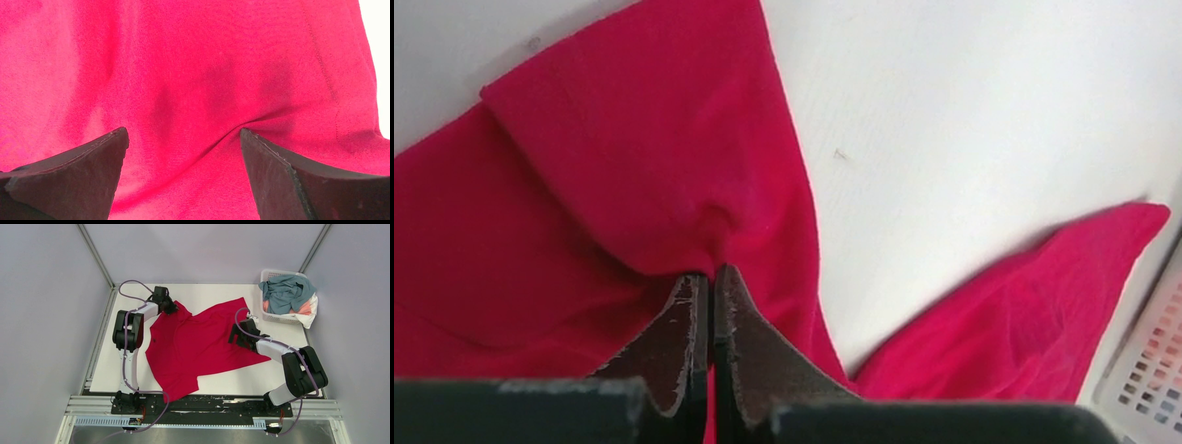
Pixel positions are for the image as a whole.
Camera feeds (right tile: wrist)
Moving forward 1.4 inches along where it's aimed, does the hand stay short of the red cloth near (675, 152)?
No
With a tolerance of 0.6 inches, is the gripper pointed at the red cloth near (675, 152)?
No
